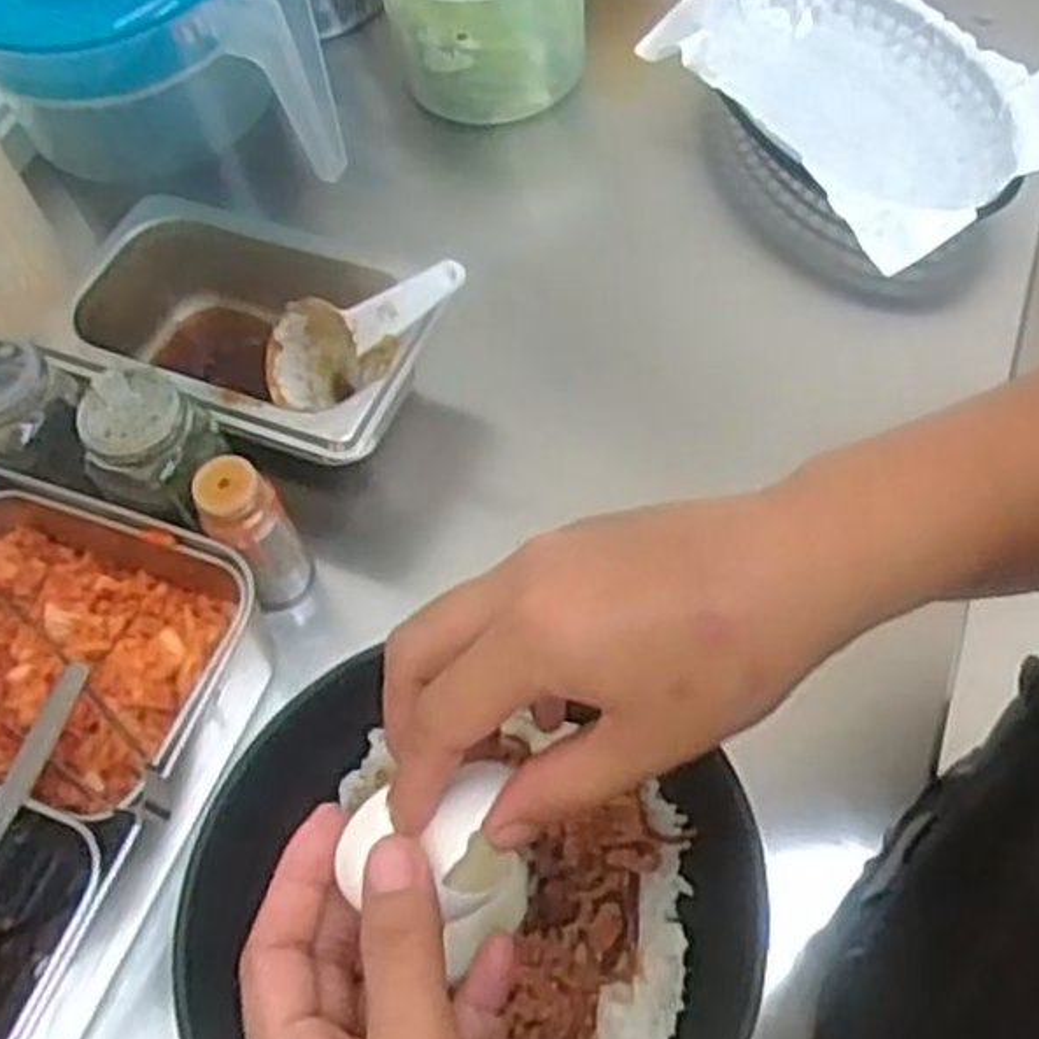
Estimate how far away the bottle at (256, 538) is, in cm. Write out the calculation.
Edges: (200, 466), (305, 598)
Actual size ~ 7.0 cm
Size in pixels = sqrt((305 - 200)**2 + (598 - 466)**2) = 169 px
Focal length ~ 1160 px
Depth = focal length * actual size / size in pixels = 1160 * 7.0 / 169 = 48.0 cm
